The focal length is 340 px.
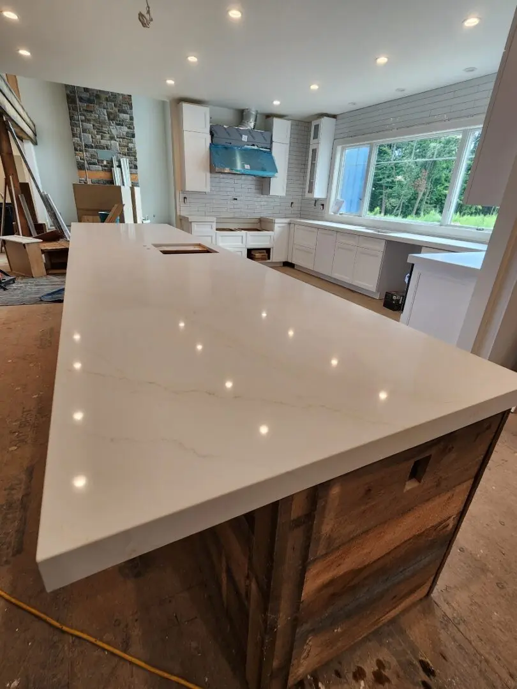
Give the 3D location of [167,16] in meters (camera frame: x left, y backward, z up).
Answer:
(0.77, -2.85, 2.77)

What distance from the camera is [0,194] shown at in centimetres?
685

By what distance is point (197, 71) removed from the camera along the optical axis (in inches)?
161

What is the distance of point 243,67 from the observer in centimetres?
390

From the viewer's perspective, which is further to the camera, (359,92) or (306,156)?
(306,156)

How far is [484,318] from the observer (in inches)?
82.6

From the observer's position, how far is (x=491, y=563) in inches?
53.8

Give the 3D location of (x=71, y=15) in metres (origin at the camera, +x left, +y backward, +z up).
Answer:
(1.61, -2.89, 2.83)

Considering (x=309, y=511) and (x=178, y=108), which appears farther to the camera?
(x=178, y=108)

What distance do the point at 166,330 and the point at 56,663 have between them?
1.06m

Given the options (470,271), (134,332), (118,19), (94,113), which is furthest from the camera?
(94,113)

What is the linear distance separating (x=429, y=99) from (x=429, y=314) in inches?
133

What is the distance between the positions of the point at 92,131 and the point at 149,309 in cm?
829

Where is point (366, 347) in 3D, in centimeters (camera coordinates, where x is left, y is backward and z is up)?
(-27, -84, -1)

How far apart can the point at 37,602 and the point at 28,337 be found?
2415mm

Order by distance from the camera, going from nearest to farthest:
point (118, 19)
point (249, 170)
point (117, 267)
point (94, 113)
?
point (117, 267)
point (118, 19)
point (249, 170)
point (94, 113)

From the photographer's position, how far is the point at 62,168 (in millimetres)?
7461

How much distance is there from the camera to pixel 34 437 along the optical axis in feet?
6.04

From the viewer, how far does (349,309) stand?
1.12 m

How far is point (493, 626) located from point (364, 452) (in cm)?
121

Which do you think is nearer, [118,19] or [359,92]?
[118,19]

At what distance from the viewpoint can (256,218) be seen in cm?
665

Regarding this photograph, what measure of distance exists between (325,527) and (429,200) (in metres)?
5.02
